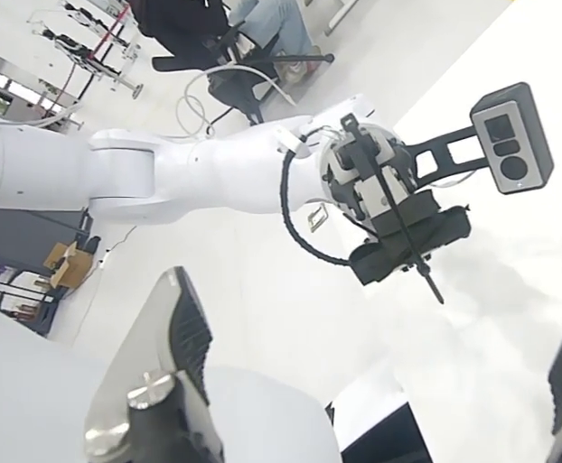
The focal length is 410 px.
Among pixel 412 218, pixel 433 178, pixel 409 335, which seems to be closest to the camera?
pixel 412 218

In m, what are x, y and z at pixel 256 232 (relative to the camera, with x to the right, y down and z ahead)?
(-0.102, 0.008, 2.393)

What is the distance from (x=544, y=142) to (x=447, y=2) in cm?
198.4

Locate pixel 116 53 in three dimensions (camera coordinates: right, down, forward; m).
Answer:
(-1.888, -2.187, 5.718)

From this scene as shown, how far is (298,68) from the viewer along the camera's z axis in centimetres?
254.8

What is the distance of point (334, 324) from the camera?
161.1cm

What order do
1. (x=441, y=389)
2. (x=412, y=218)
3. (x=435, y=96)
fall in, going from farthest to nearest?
1. (x=435, y=96)
2. (x=441, y=389)
3. (x=412, y=218)

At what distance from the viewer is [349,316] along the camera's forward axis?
5.145 ft

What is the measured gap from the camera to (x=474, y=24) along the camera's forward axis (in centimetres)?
159.0

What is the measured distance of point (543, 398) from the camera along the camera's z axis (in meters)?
0.333

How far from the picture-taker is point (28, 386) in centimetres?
32.7

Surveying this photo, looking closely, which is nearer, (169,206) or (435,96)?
(169,206)

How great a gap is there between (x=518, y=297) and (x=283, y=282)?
1627 mm

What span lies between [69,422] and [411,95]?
1.766 meters

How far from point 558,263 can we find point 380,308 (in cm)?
24.4

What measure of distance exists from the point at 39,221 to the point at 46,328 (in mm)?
1045

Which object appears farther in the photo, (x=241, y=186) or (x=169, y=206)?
(x=169, y=206)

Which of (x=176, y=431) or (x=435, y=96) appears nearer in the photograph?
(x=176, y=431)

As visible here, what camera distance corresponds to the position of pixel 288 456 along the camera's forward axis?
419 millimetres

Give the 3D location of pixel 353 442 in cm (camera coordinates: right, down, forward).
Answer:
(16.4, 46.1, 85.2)

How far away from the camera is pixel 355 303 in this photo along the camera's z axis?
1570 millimetres

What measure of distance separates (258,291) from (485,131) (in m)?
1.937

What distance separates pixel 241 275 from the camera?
7.621ft
